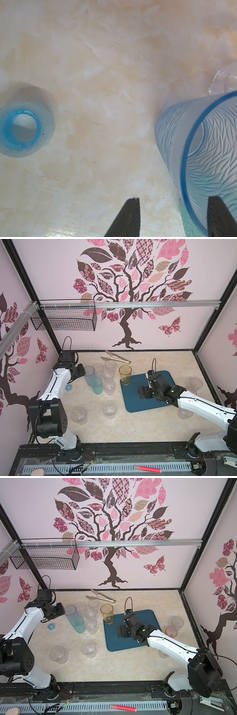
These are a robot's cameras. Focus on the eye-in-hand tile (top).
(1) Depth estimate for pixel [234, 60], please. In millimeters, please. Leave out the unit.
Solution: 234
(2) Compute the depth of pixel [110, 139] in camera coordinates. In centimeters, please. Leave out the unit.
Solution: 24.3
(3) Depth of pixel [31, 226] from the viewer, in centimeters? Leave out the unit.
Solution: 25.1
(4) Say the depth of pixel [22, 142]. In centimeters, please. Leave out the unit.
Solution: 23.6
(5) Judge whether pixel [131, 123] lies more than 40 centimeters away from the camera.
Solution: nope
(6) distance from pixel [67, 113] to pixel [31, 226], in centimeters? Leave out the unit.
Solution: 10.9
